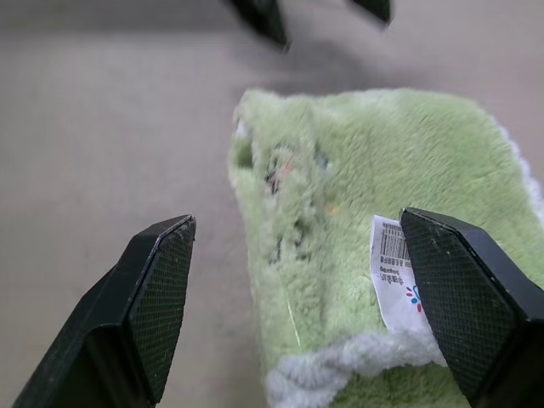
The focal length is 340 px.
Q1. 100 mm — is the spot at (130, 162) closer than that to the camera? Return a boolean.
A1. false

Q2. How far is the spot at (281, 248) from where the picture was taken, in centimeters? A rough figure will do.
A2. 10 cm

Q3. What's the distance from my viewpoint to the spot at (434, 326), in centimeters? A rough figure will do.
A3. 8 cm

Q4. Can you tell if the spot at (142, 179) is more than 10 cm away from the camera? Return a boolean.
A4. true

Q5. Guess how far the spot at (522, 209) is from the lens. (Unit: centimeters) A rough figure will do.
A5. 12 cm

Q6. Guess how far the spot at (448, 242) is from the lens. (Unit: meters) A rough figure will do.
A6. 0.08 m

